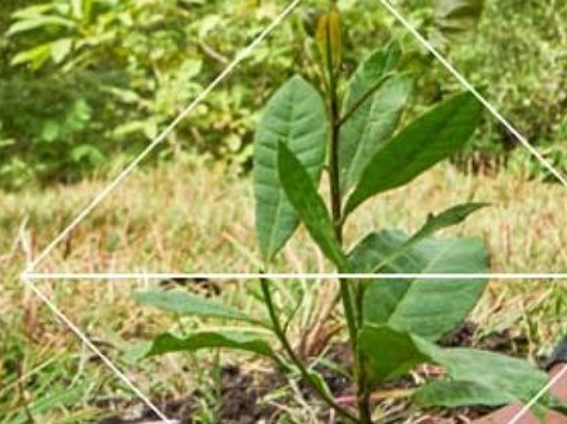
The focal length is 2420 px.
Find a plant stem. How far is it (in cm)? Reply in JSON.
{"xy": [356, 357], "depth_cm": 92.3}
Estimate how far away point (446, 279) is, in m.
0.958
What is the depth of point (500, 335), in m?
1.551
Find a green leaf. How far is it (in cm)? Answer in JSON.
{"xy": [459, 369], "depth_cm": 88.7}
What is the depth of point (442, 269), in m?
0.951
